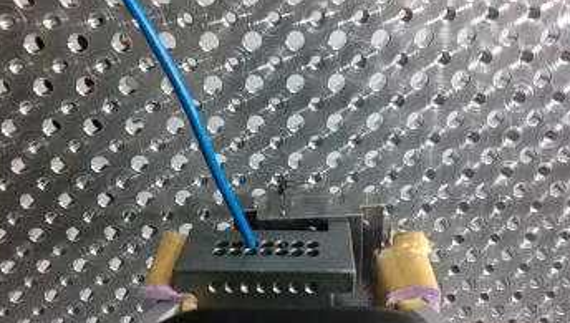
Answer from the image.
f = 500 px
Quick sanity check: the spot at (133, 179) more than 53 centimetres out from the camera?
No.
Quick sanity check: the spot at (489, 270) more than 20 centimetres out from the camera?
Yes.
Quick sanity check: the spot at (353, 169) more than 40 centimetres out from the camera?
No.
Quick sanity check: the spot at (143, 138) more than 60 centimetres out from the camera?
No.
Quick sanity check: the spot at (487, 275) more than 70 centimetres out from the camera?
No.
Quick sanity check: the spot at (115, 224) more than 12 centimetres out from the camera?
Yes.
